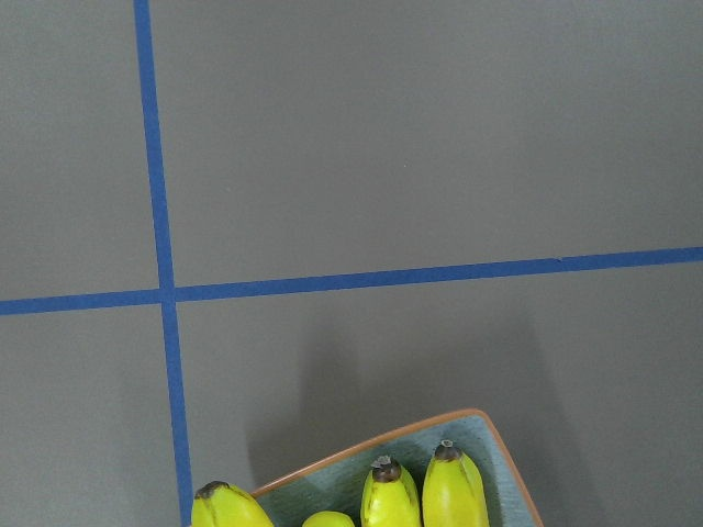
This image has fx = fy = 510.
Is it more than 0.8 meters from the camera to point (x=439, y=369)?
No
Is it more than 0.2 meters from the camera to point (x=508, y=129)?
Yes
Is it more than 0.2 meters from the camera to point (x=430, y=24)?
Yes
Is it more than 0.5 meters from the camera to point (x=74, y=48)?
No
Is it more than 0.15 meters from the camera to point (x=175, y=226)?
Yes
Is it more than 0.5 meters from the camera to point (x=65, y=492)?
No
